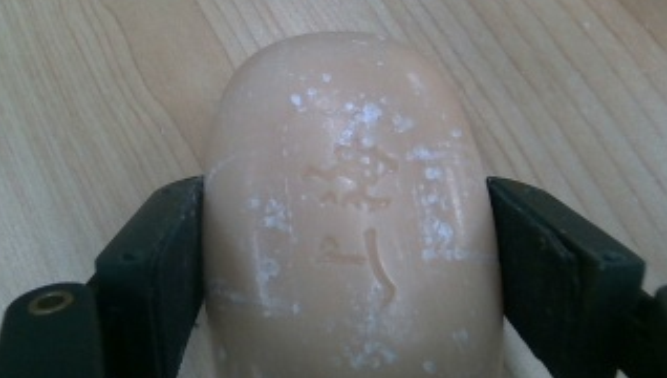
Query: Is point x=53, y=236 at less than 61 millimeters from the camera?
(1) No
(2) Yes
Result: 1
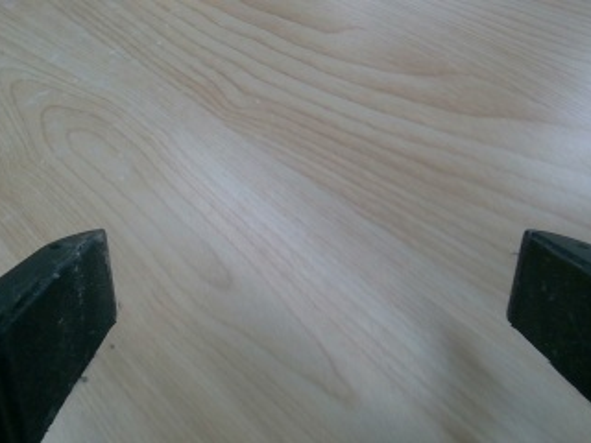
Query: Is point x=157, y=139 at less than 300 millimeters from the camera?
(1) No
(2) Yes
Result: 2
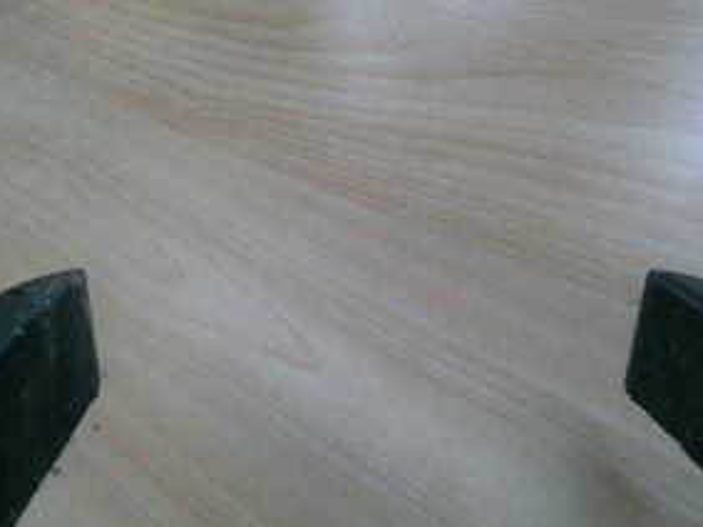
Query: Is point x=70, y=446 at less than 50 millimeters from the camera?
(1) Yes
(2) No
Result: 2
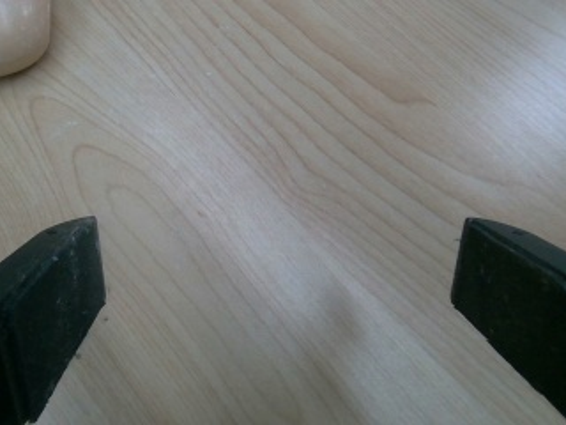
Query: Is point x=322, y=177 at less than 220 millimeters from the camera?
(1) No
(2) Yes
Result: 2
